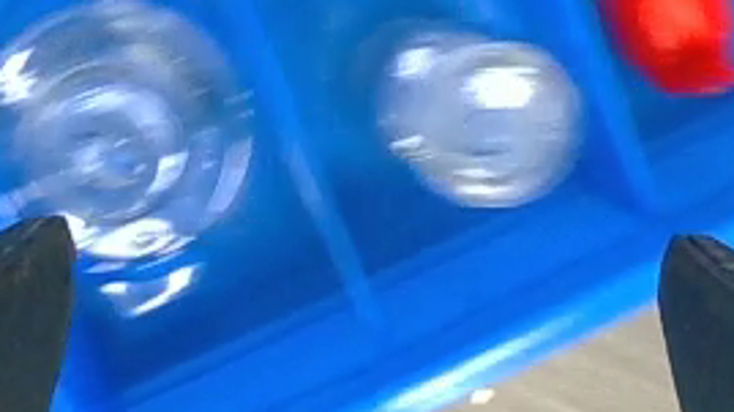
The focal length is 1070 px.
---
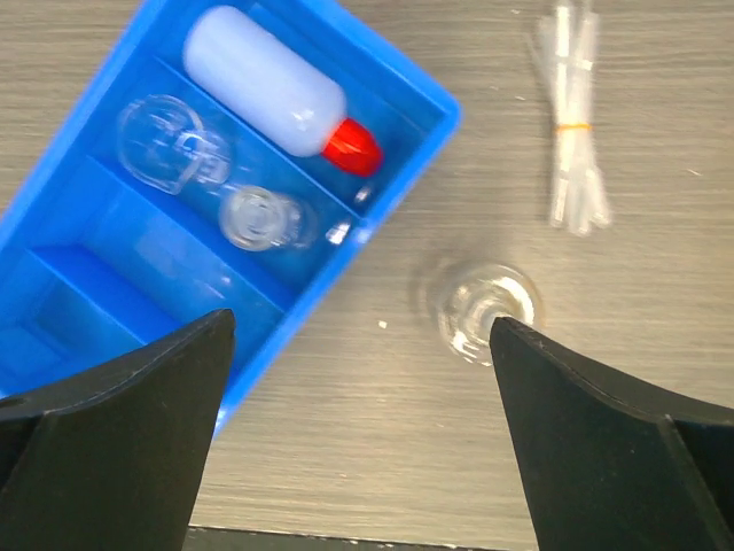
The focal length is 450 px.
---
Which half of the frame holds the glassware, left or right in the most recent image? left
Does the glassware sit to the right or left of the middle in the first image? left
